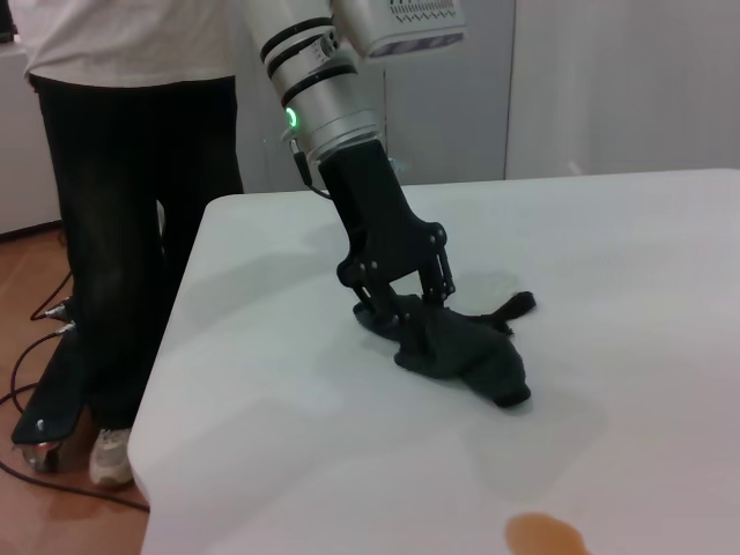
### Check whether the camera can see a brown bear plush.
no

